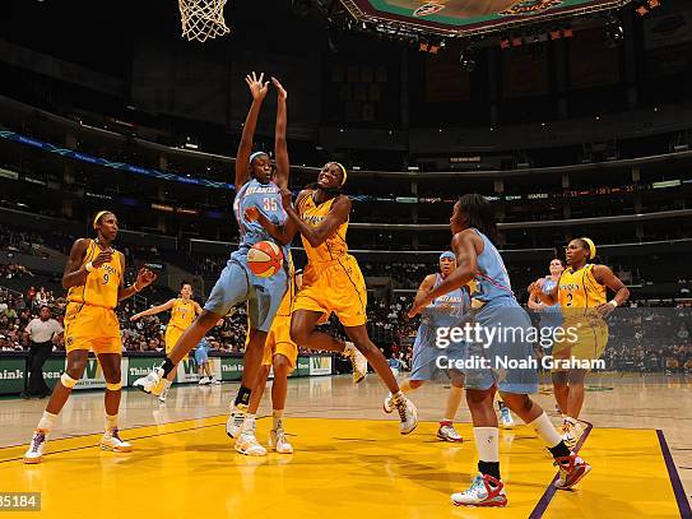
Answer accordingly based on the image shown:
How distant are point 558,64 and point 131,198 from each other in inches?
1161

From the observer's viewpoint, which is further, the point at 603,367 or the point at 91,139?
the point at 91,139

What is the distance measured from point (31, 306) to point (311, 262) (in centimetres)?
1964

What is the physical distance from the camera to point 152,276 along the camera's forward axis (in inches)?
219

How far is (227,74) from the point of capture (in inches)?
1564

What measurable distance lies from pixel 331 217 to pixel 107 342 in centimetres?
236

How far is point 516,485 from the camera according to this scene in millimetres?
4039

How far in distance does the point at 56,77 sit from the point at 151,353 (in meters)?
26.8

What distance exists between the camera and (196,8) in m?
10.6

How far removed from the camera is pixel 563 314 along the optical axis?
709 cm

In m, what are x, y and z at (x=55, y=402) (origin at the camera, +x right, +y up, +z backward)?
(-2.42, -1.19, -5.08)

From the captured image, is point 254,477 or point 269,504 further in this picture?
point 254,477

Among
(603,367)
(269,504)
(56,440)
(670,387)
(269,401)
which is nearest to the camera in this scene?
(269,504)

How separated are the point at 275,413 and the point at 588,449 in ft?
9.57

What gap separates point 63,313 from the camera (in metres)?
19.9

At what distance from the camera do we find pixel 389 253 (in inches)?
1688

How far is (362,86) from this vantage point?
43274 mm

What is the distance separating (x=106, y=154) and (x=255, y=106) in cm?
3362

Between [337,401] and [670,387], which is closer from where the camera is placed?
[337,401]

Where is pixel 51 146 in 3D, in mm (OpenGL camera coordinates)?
(-15476, 5964, -32022)

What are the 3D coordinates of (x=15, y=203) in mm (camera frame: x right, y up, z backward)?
(-17556, 2983, -32413)

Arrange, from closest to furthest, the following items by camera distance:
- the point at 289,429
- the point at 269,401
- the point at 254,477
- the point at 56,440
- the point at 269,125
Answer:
the point at 254,477
the point at 56,440
the point at 289,429
the point at 269,401
the point at 269,125

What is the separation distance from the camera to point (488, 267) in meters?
3.82
